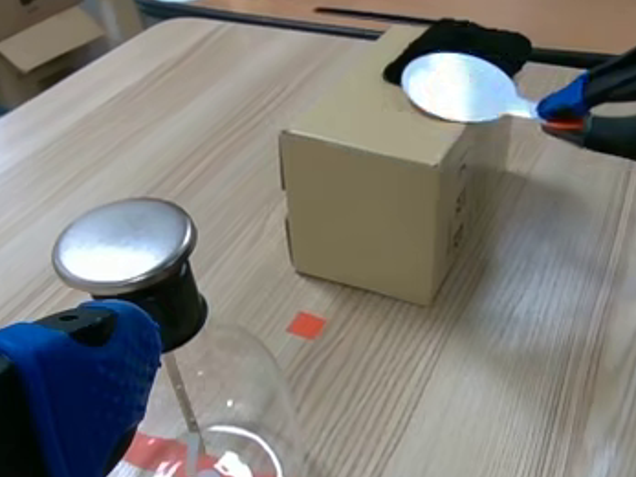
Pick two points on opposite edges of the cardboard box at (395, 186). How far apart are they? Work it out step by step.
Physical size: about 12.6 cm
Edges: (316, 107), (458, 250)
Size in pixels = sqrt((458 - 316)^2 + (250 - 107)^2) = 202 px
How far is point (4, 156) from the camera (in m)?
0.60
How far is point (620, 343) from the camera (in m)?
0.42
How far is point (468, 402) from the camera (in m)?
0.39
